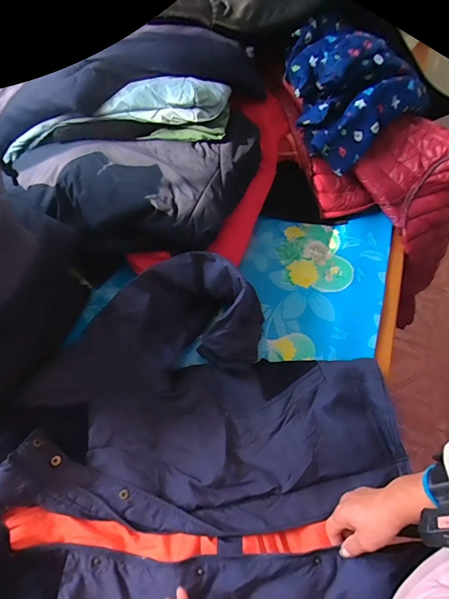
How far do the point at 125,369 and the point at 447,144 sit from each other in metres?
0.806

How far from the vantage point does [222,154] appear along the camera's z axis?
2.213 feet

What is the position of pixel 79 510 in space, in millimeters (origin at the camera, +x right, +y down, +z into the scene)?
(-211, 306, 521)

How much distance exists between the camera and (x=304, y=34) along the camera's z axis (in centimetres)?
75.7

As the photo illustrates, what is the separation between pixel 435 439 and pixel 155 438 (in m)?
1.120

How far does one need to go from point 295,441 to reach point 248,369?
14.2 cm

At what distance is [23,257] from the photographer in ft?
1.751

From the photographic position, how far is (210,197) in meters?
0.635

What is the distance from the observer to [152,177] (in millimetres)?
636

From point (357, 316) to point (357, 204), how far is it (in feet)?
0.937

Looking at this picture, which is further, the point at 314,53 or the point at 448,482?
the point at 314,53

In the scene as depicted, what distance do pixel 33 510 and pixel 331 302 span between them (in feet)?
2.071

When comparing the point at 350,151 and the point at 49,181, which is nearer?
the point at 49,181

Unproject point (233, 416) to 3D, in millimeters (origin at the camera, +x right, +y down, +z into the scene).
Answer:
(16, 196, 602)

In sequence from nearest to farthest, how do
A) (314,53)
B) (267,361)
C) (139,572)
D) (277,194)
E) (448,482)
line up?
(448,482) → (139,572) → (267,361) → (314,53) → (277,194)

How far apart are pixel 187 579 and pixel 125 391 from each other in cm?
28.1

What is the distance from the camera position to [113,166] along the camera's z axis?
63.7 cm

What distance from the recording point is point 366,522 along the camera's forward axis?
1.545 ft

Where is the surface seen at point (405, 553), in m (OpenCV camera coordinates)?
(0.253, 0.355, 0.502)

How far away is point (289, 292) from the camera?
0.760 meters

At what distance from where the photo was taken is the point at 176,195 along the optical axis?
627mm

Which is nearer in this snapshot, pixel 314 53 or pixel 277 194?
pixel 314 53

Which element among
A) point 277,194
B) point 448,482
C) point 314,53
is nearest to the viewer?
point 448,482
